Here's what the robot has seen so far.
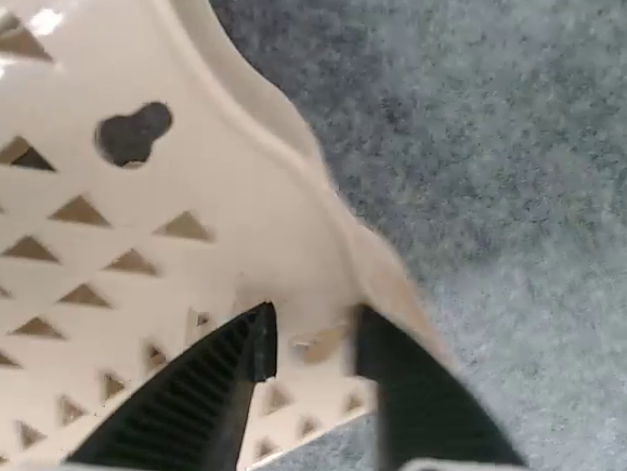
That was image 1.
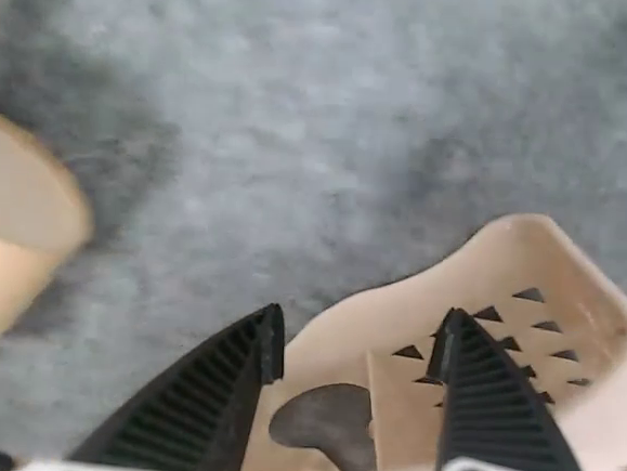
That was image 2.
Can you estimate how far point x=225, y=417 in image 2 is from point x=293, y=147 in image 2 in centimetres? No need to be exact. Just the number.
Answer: 9
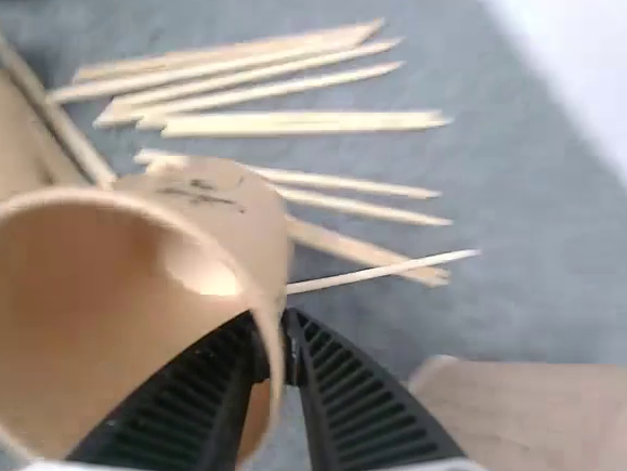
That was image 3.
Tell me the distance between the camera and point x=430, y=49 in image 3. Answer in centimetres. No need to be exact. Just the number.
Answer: 35
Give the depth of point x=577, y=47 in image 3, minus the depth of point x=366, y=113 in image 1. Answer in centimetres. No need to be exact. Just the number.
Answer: 17
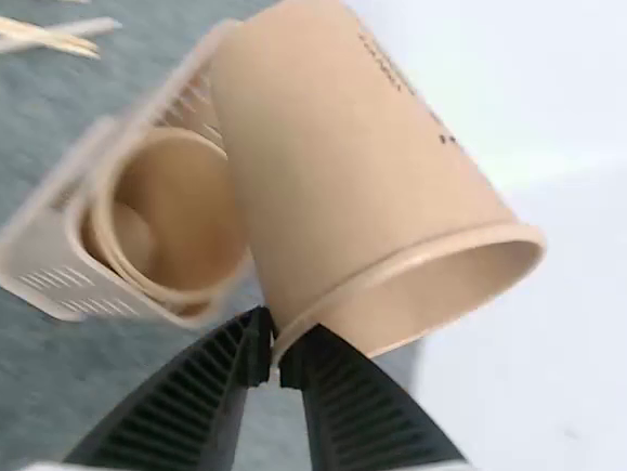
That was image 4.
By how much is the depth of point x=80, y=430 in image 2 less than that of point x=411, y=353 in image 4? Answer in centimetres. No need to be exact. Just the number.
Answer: 35
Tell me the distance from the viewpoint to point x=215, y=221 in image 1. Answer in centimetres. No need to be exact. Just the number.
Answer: 14
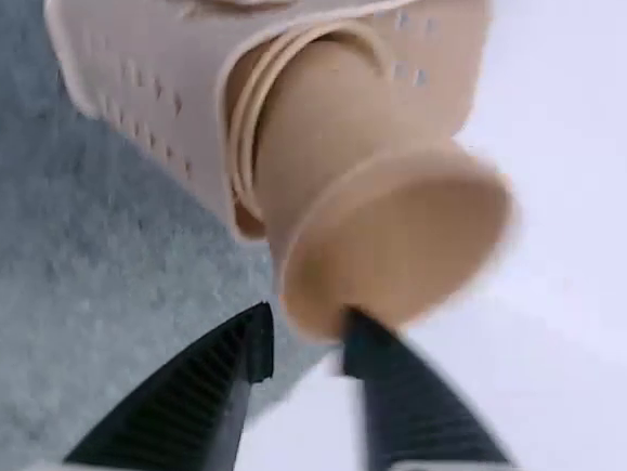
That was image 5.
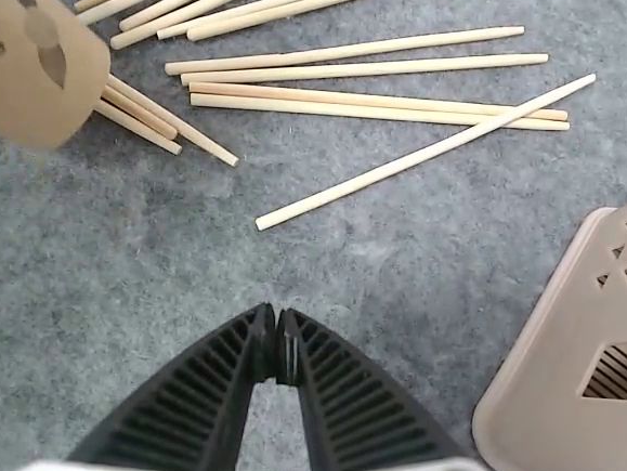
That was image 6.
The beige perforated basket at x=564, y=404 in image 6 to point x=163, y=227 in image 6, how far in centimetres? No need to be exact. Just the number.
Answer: 17
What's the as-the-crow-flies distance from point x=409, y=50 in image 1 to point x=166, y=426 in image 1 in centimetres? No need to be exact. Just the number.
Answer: 14
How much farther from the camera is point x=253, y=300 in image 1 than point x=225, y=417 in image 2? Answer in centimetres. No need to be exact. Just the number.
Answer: 6
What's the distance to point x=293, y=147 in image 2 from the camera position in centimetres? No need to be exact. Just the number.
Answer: 15
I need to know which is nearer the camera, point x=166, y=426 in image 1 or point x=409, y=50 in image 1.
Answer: point x=166, y=426 in image 1
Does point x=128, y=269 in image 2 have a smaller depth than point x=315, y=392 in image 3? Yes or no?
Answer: No.
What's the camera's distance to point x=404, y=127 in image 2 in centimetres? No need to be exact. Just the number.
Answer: 15
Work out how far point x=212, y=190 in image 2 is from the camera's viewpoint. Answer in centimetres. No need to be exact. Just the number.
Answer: 16
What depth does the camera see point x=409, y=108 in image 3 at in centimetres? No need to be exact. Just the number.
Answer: 33
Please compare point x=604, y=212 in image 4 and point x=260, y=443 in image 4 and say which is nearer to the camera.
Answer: point x=260, y=443 in image 4
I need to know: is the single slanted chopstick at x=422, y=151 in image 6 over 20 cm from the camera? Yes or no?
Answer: Yes.
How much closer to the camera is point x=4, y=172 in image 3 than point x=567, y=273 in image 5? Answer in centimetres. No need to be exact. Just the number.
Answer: 31
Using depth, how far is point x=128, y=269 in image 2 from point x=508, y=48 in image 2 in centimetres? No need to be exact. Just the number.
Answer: 14
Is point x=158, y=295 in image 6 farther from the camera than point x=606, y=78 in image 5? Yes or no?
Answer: No.
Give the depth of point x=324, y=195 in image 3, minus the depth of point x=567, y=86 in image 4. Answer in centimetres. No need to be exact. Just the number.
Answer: -16
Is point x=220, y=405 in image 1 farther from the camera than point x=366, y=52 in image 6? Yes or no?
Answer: No.
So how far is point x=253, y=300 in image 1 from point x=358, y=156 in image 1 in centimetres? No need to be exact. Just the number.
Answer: 7
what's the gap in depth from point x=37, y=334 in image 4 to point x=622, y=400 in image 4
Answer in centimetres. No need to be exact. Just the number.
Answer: 10
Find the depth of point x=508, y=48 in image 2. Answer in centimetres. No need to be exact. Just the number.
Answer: 14
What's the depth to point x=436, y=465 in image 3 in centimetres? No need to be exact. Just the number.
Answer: 8
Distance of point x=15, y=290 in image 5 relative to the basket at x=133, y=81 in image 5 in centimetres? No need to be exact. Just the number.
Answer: 16
